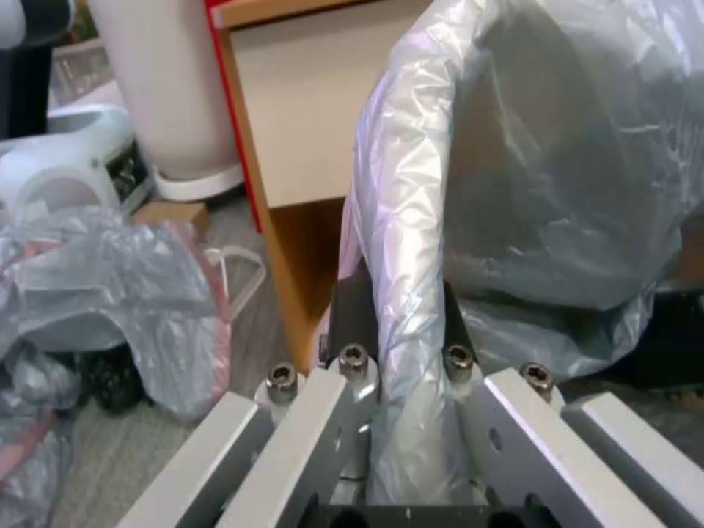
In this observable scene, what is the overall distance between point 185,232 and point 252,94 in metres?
0.447

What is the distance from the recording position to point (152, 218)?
102.7 cm

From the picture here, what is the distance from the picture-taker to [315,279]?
66.5 centimetres

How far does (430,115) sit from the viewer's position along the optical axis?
0.339ft

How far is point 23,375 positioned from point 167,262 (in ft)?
0.795

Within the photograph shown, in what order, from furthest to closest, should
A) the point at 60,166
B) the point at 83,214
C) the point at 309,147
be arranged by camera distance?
the point at 60,166, the point at 83,214, the point at 309,147

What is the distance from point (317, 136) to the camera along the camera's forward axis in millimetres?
391

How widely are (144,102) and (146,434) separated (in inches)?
26.66

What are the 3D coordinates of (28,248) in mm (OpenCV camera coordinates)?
(-574, -22, 632)

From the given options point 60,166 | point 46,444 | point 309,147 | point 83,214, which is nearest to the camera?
point 309,147

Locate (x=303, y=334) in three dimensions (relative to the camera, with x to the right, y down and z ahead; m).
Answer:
(-0.074, 0.080, 0.559)

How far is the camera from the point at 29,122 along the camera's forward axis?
3.530 feet

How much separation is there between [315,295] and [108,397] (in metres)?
0.374

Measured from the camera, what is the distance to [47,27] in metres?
0.991

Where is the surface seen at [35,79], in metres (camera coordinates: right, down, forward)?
(-0.931, -0.411, 1.046)

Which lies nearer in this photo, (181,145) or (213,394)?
(213,394)

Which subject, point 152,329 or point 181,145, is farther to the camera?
point 181,145

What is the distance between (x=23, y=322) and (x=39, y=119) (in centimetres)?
84.9

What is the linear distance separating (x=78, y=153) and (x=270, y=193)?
2.879 feet

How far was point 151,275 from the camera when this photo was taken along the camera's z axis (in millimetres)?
638

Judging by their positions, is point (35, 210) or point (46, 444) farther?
point (35, 210)

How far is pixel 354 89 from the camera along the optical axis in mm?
366

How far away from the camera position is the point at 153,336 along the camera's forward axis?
1.947ft
